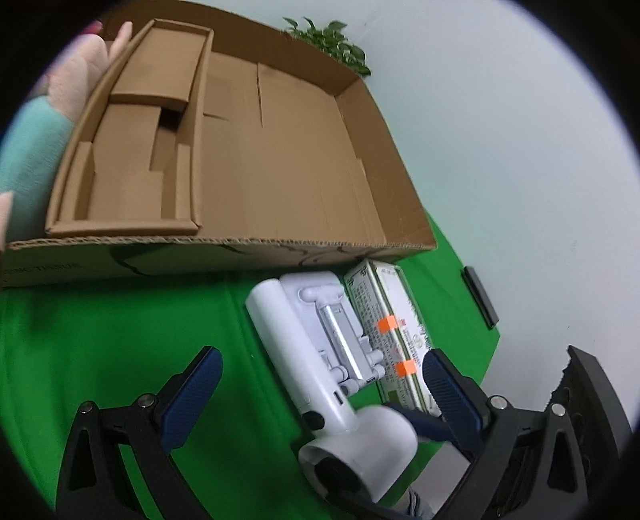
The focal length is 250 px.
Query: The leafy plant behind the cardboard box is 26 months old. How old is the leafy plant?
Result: 26 months
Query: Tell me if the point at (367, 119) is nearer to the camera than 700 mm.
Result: yes
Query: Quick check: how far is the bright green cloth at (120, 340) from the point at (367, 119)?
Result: Around 421 mm.
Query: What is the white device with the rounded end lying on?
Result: A green cloth
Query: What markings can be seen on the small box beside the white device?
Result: It has dark printing on a pale background, with two orange patches.
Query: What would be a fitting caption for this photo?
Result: Unpacking a box on a table
